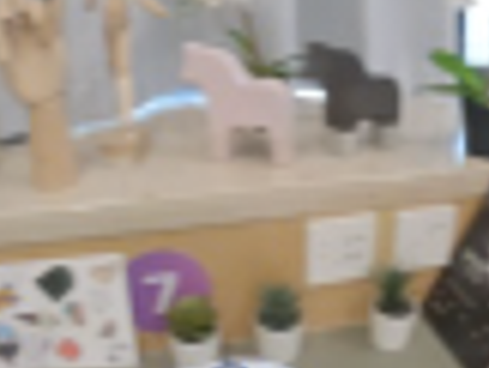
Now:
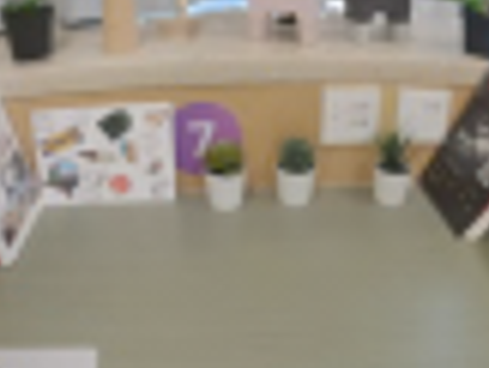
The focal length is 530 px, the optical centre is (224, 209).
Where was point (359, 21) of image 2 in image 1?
[342, 129]
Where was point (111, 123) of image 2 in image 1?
[51, 281]
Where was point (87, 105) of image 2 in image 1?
[20, 261]
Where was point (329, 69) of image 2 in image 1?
[312, 199]
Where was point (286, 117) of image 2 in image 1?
[264, 260]
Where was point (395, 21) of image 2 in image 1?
[383, 124]
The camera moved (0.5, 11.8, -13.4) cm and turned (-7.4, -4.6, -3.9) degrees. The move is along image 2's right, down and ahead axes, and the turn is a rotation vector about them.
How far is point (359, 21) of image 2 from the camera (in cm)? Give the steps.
Match in image 1: (342, 129)
Lens distortion: too large to triangulate
Depth by eye: about 78.5 cm
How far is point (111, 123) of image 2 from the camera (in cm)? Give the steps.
Match in image 1: (51, 281)
Lens distortion: too large to triangulate
Depth by eye: about 75.1 cm
